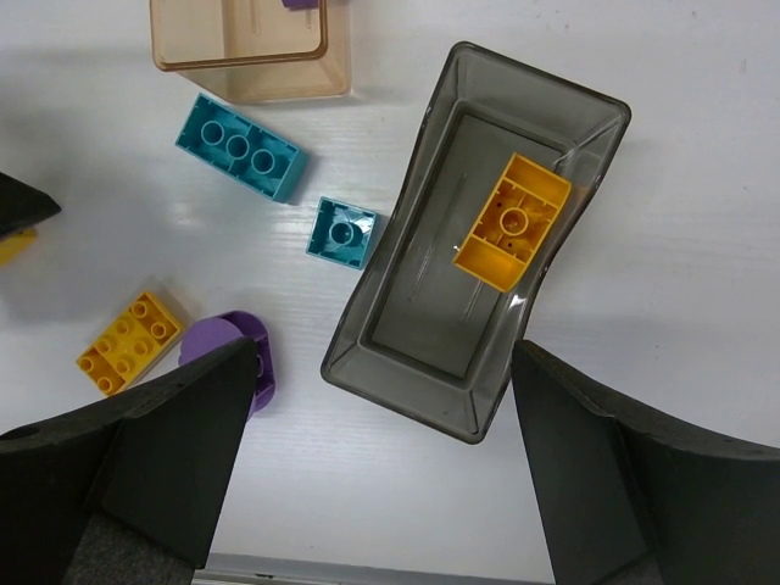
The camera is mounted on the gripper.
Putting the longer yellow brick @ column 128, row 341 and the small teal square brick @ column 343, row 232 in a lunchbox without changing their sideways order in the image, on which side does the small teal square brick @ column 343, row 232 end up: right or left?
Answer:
Right.
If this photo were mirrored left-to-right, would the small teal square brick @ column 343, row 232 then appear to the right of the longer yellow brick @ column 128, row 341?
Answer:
No.
